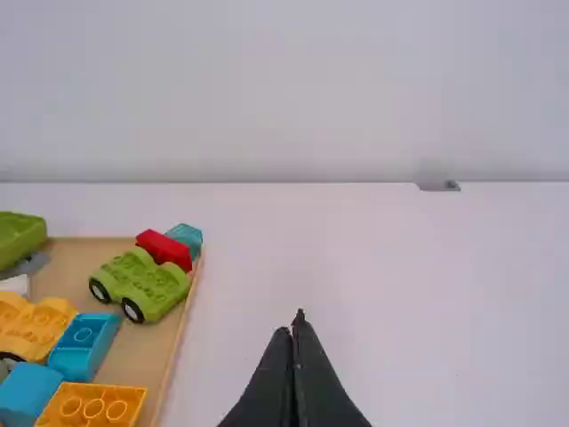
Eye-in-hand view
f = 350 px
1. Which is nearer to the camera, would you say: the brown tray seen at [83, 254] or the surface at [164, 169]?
brown tray seen at [83, 254]
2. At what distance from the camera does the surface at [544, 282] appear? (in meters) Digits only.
0.382
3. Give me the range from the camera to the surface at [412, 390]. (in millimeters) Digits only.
278
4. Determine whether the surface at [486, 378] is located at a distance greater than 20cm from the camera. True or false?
True
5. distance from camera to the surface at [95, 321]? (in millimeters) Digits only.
300
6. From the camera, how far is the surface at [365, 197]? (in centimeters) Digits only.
53.6
